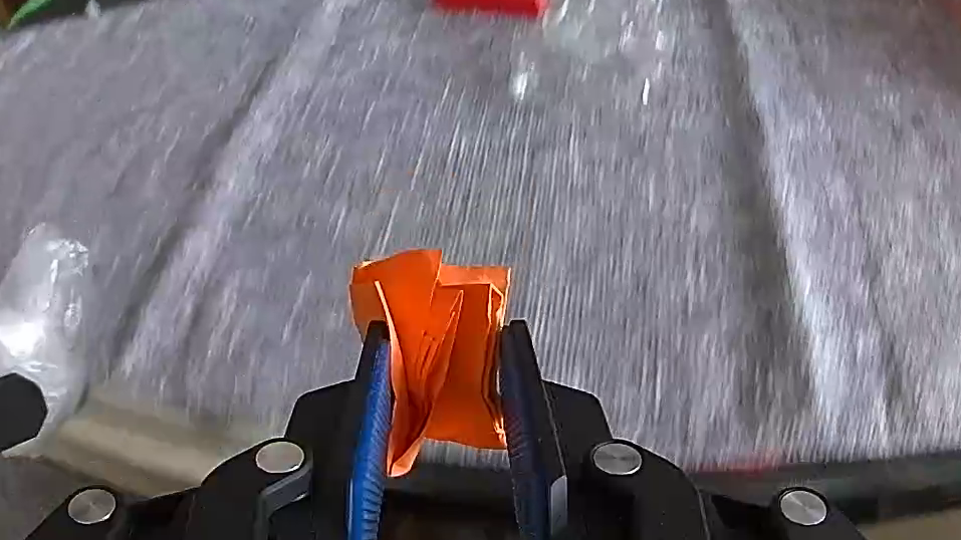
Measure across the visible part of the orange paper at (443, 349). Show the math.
Real span: about 4.3 cm
Opposite edges: (421, 250), (464, 444)
Span in the image = sqrt((464 - 421)^2 + (444 - 250)^2) = 199 px
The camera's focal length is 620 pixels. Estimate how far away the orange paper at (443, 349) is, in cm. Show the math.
Distance from the camera = focal length * real span / span in the image = 620 * 4.3 / 199 = 13.4 cm
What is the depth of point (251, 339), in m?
0.27
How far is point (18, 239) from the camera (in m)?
0.35
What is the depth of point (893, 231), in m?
0.24
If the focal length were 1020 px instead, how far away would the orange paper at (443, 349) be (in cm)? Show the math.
Distance from the camera = focal length * real span / span in the image = 1020 * 4.3 / 199 = 22.0 cm
